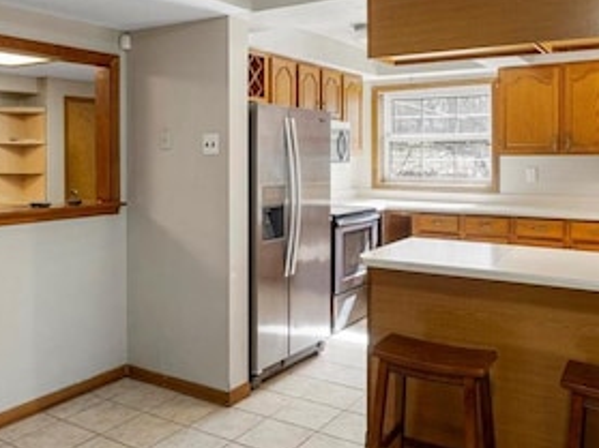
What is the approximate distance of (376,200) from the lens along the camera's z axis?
5.91 meters

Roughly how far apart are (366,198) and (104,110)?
10.1 ft

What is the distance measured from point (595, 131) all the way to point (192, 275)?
3.26 metres

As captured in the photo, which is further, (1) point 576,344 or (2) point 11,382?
(2) point 11,382

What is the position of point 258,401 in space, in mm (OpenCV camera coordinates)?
(-244, 1038, 3611)

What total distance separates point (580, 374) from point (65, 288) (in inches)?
109

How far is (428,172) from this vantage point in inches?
232

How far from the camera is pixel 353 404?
3.56 metres

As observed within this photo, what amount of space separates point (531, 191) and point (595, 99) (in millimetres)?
969

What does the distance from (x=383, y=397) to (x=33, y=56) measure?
2593 millimetres

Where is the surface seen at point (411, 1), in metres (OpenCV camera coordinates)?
(0.54, -1.09, 2.76)

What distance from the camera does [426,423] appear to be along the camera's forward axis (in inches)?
114

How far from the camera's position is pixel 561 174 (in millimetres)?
5006

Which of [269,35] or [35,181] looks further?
[35,181]

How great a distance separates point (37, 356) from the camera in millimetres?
3423

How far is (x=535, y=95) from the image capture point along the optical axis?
4.79 m

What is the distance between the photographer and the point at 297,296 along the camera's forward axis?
160 inches

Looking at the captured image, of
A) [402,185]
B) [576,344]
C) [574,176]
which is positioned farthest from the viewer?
[402,185]

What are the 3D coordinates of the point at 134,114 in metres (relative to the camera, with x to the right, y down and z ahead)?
(-1.07, -0.72, 3.75)

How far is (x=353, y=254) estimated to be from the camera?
189 inches

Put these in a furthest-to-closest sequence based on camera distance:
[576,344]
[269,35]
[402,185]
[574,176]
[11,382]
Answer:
[402,185] → [574,176] → [269,35] → [11,382] → [576,344]

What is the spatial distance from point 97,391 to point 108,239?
94 cm

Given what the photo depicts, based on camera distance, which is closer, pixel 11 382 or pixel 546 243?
pixel 11 382
